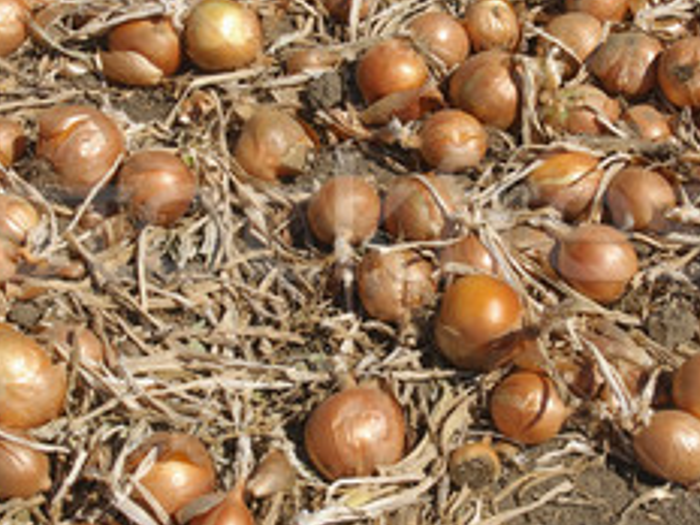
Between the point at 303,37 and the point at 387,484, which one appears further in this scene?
the point at 303,37

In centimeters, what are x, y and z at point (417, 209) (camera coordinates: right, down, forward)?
(18, -14, 340)

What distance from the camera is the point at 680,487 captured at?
126 inches

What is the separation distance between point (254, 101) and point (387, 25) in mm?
474

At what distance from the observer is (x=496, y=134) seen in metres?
3.70

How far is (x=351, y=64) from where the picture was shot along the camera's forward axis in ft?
12.9

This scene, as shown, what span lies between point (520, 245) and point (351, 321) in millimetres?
481

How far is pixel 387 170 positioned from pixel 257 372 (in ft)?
2.52

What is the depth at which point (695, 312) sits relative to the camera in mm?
3405

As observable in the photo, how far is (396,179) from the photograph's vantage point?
3691mm

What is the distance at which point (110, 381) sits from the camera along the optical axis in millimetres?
3197

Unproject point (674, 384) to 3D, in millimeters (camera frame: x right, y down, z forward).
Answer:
(802, 302, 3221)

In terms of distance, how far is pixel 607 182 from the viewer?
11.6ft

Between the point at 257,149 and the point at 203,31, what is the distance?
1.44 ft

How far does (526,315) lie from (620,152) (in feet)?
2.20

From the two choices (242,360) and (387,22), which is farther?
(387,22)

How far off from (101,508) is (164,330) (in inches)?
20.1

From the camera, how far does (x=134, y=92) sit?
3.99m

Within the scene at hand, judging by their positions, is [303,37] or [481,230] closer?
[481,230]

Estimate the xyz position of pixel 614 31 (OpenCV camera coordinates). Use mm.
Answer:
(805, -703, 3944)

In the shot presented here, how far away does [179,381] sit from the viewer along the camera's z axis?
3303mm
